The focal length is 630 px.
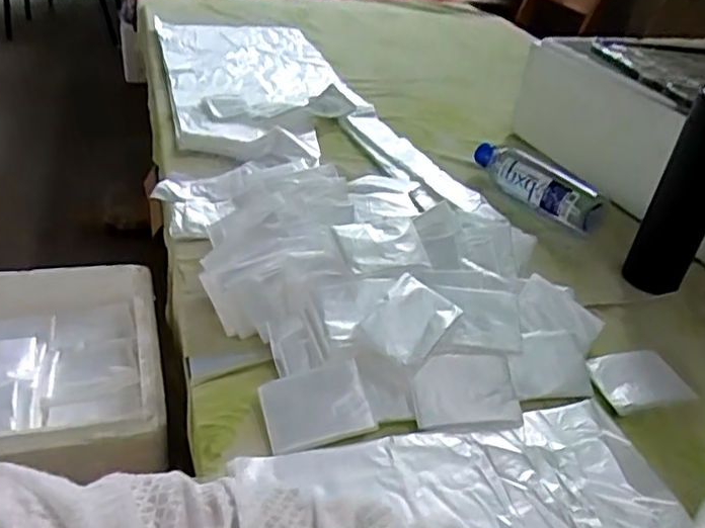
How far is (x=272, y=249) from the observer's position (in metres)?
0.623

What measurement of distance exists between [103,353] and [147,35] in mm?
909

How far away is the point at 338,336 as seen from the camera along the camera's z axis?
540 mm

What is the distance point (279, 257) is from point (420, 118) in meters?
0.578

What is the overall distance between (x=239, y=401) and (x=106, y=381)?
0.695 feet

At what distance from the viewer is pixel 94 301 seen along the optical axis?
739 mm

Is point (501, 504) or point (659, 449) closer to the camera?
point (501, 504)

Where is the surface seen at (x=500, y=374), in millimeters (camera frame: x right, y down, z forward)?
(130, 97, 546)

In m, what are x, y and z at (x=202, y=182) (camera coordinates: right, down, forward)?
(-0.199, -0.108, 0.846)

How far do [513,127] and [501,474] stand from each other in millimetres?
751

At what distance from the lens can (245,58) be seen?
1.301 metres

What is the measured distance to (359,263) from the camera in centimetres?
59.6

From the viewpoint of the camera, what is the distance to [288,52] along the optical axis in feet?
4.408

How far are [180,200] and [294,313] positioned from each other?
285mm

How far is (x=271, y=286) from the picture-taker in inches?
23.67

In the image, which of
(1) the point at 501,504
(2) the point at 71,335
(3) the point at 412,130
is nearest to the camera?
(1) the point at 501,504

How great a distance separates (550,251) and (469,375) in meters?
0.293

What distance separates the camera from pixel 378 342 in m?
0.537

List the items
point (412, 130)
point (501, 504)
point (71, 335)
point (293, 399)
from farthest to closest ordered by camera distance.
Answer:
point (412, 130) > point (71, 335) > point (293, 399) > point (501, 504)

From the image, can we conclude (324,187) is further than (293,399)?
Yes

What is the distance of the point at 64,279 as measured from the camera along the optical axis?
29.09 inches

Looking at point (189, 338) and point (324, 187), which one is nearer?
point (189, 338)

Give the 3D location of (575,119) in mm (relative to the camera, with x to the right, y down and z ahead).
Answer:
(352, -227, 995)
